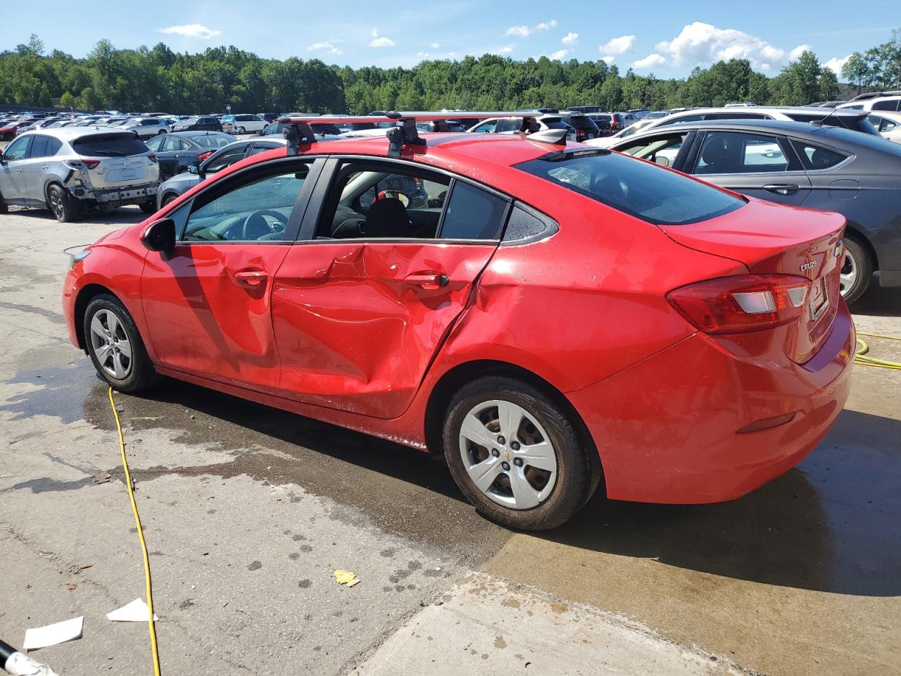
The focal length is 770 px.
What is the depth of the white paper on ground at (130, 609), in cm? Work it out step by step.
Endpoints: (106, 616), (149, 616)
True size ≈ 16.0 cm
Apparent size = 149 − 106 = 43 px
Depth = focal length × true size / apparent size = 770 × 16.0 / 43 = 286.5 cm
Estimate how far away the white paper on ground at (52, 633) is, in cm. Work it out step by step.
Endpoints: (23, 641), (83, 627)
True size ≈ 22.0 cm
Apparent size = √((83 − 23)² + (641 − 627)²) = 62 px
Depth = focal length × true size / apparent size = 770 × 22.0 / 62 = 273.2 cm
